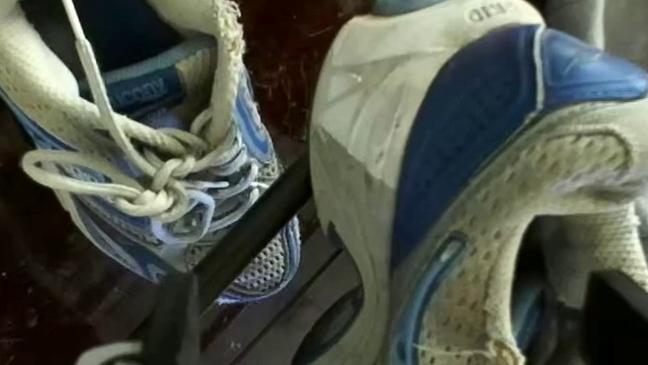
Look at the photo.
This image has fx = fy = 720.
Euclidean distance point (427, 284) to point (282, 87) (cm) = 22.7
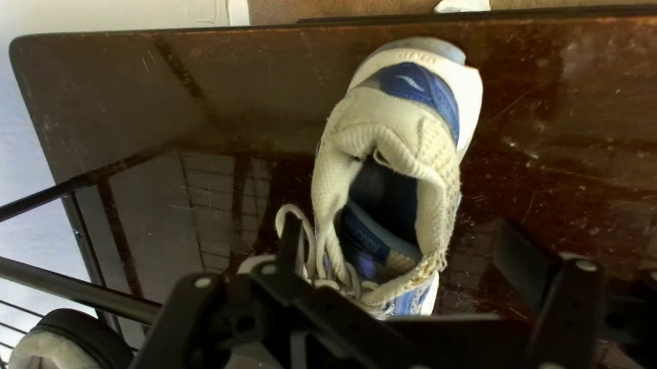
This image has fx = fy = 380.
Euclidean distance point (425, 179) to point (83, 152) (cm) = 41.6
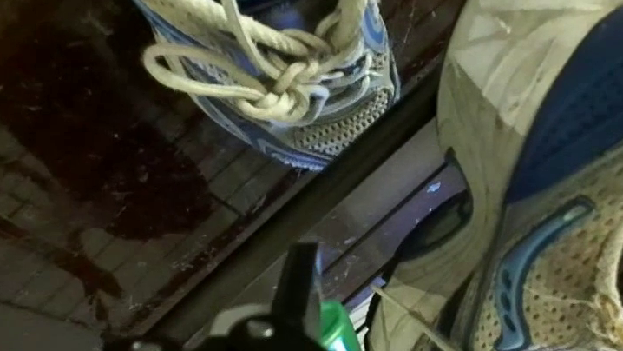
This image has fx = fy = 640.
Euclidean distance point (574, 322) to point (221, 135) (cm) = 25.5
